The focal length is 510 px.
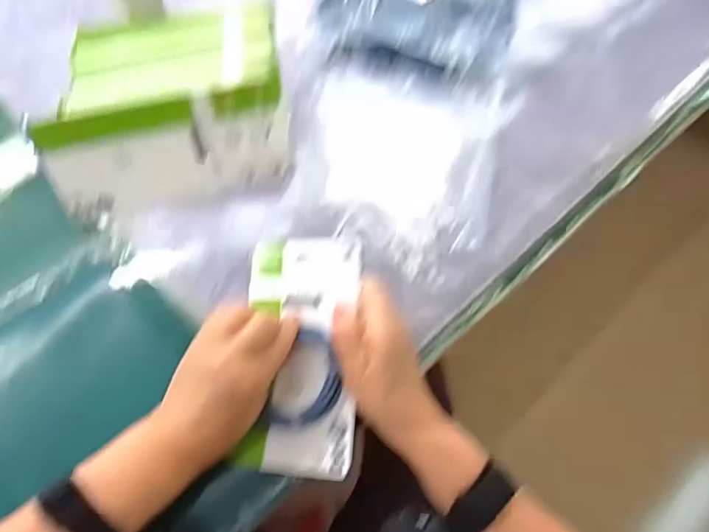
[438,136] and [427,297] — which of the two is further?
[438,136]

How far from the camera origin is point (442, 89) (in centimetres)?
57.6

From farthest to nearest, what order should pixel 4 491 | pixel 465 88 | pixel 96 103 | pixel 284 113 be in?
1. pixel 465 88
2. pixel 284 113
3. pixel 96 103
4. pixel 4 491

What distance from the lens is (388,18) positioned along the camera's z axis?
513 millimetres

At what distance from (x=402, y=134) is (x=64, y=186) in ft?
1.10

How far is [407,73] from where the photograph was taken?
0.58 metres

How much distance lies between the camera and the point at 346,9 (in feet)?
1.74

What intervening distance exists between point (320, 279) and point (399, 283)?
0.09 metres

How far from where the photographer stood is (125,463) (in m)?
0.34

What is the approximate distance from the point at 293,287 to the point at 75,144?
9.11 inches

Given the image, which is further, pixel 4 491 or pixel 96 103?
pixel 96 103

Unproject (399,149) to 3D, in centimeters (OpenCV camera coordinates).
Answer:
(4.8, -12.4, 54.4)

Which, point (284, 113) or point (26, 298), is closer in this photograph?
point (26, 298)

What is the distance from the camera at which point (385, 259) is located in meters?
0.48

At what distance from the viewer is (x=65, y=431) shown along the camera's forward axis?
0.42 m

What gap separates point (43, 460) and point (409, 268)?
34.8cm

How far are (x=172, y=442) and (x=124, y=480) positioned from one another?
36mm

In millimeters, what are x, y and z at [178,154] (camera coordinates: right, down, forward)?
(-166, -106, 482)

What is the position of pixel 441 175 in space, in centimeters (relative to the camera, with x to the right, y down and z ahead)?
(9.1, -9.5, 52.9)

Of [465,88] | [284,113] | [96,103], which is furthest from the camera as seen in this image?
[465,88]

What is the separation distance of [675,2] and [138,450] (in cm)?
105.6

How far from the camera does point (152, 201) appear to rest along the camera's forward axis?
499mm

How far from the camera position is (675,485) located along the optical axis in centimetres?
226.8
